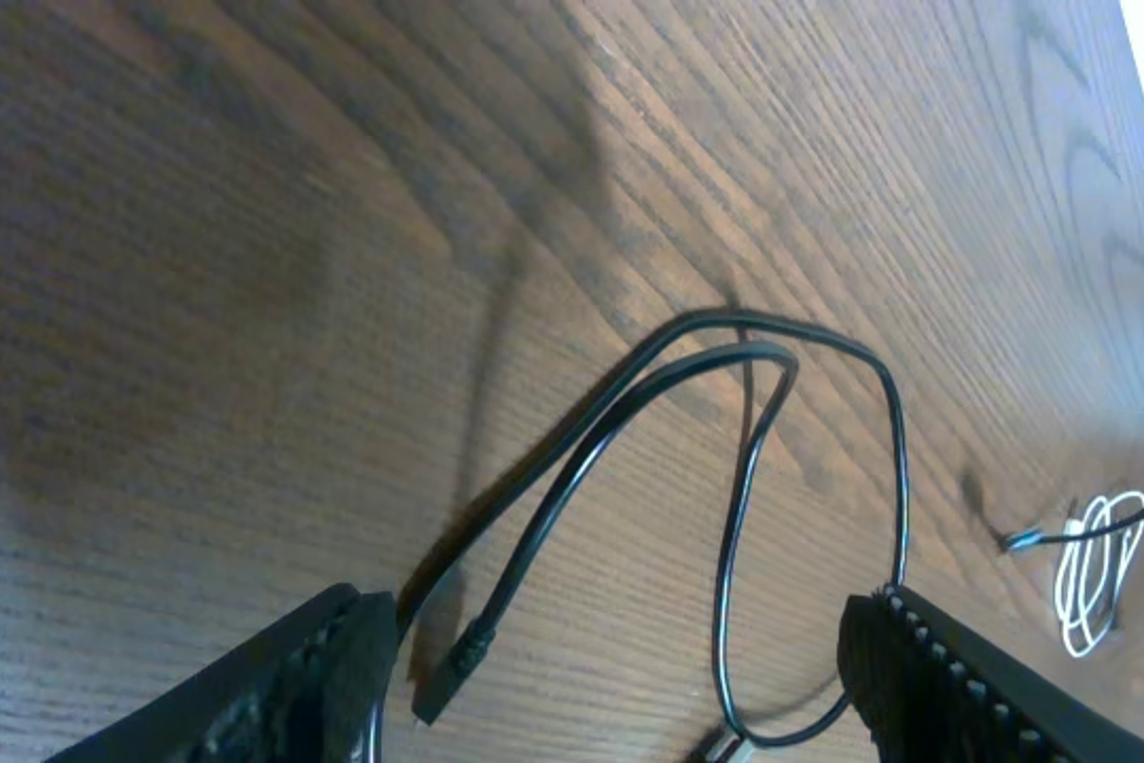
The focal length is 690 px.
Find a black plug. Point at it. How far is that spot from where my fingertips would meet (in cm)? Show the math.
Where the fingertips would meet: at (614, 626), depth ≈ 9.5 cm
Black plug: at (469, 653), depth ≈ 17.2 cm
Forward = object depth - fingertip depth = 17.2 - 9.5 = 7.7 cm
Right of the fingertips ≈ -3.7 cm
Down from the fingertips ≈ 3.4 cm
Total distance = √(forward² + right² + down²) = √(7.7² + (-3.7)² + 3.4²) = 9.2 cm
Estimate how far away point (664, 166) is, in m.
0.193
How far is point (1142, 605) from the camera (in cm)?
66.7
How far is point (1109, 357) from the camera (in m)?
0.486
